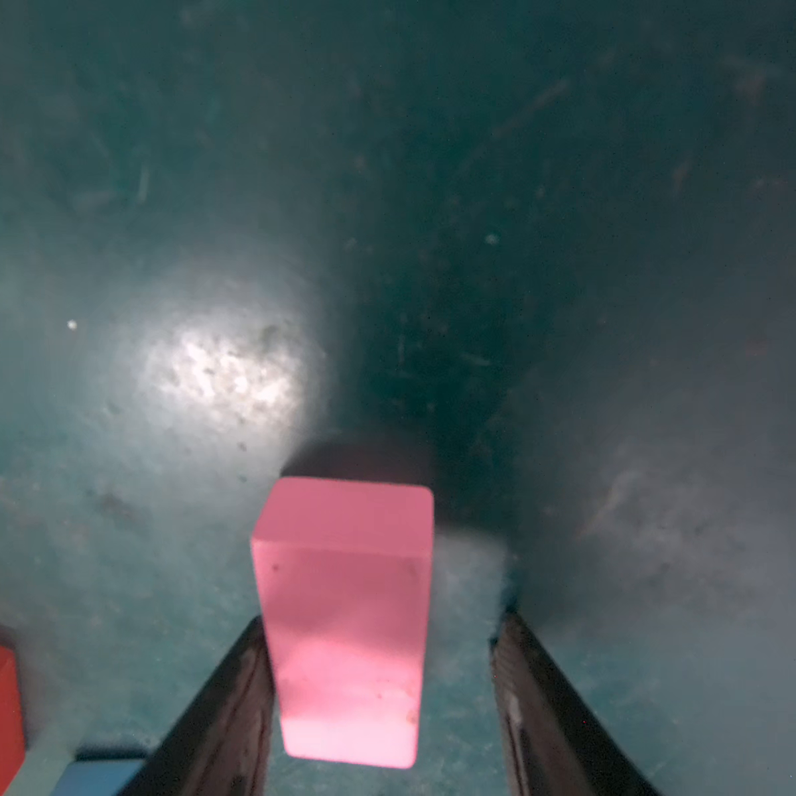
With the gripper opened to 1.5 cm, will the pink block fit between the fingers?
no

